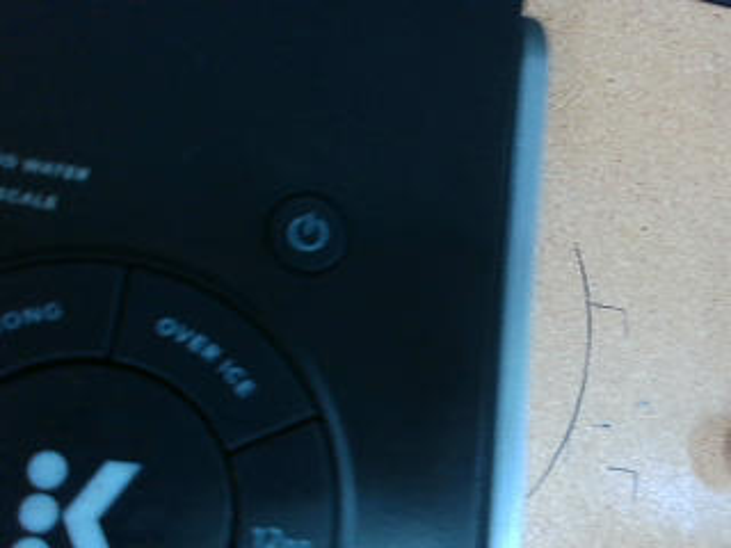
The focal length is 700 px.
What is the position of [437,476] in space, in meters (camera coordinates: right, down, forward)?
(0.009, 0.029, 0.100)

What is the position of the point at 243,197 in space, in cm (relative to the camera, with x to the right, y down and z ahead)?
(-2.0, -1.1, 10.2)

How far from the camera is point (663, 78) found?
481mm

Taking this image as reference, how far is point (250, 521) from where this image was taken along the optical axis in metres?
0.093

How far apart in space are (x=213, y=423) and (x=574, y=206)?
392 mm

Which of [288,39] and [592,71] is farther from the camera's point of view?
[592,71]

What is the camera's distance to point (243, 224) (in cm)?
10.1

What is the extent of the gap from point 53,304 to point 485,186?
0.213ft

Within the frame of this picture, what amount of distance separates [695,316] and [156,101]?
0.428m

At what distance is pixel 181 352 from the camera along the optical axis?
0.312 ft

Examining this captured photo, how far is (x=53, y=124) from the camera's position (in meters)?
0.099

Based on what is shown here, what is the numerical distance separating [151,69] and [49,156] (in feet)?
0.064

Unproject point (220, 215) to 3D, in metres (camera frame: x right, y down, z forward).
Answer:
(-0.023, -0.008, 0.101)

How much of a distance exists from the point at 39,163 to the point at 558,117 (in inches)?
16.04

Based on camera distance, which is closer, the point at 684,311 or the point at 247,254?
the point at 247,254

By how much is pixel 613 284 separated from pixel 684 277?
0.166 ft

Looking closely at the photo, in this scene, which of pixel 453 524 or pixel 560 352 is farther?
pixel 560 352

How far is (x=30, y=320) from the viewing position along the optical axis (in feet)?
0.303

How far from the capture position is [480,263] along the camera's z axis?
0.108 metres

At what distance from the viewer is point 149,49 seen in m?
0.104

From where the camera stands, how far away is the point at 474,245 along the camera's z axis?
0.355ft
